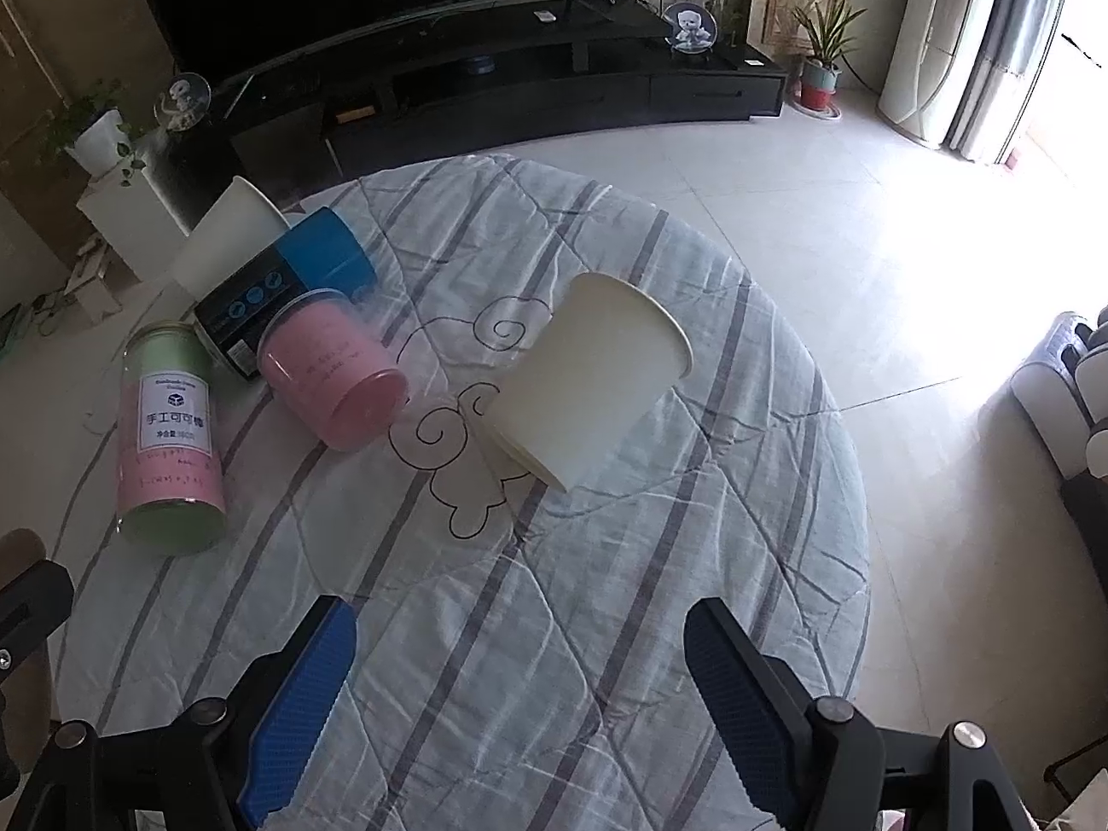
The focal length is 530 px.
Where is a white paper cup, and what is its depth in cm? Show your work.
Position in the image: (610, 348)
Endpoints: (535, 344), (638, 420)
Apparent span = √((638 - 535)² + (420 - 344)²) = 128 px
Real span ≈ 5.9 cm
Distance = focal length × real span / apparent span = 530 × 5.9 / 128 = 24.4 cm
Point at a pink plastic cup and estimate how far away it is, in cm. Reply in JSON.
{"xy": [339, 380], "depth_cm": 24.4}
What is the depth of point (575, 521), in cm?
25.7
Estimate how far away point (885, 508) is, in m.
0.930
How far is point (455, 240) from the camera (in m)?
0.341
